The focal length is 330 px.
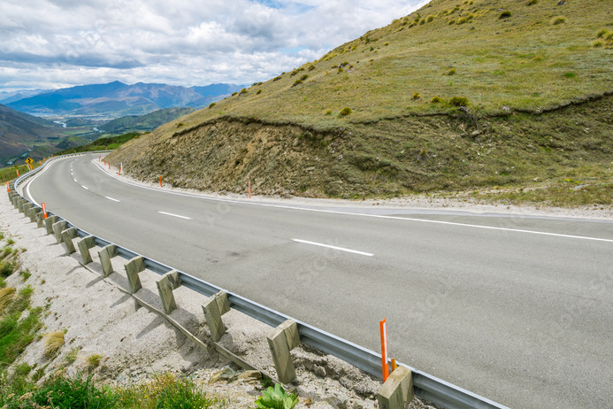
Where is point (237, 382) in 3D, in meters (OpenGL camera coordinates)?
(-0.89, -2.36, -4.83)

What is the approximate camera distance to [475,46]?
93.8 feet

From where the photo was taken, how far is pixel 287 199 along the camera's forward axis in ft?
58.3

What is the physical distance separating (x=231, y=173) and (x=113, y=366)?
17.7m

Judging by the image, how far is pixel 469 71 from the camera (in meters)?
23.5

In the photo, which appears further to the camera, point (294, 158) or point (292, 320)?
point (294, 158)

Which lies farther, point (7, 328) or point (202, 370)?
point (7, 328)

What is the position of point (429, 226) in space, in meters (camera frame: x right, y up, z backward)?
(4.06, -0.64, -10.50)

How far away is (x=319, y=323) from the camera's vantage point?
19.4 ft

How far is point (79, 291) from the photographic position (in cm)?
898

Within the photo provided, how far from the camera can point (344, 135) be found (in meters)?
19.2

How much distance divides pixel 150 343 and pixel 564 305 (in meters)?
7.18

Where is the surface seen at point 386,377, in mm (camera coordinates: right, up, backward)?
(880, -1816, -3654)

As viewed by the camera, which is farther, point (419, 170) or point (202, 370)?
point (419, 170)

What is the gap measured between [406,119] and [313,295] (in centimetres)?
1517

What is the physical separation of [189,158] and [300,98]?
10.5m

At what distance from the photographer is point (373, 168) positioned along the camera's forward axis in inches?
675

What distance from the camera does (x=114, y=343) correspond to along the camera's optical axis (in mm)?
6712

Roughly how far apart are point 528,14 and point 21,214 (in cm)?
4629

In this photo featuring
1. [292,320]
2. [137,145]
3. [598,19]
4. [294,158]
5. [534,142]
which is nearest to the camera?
[292,320]

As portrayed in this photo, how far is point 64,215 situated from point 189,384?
18359 mm

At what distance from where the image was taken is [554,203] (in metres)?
11.0

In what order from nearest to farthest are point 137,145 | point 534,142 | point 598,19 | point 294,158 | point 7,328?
point 7,328
point 534,142
point 294,158
point 598,19
point 137,145
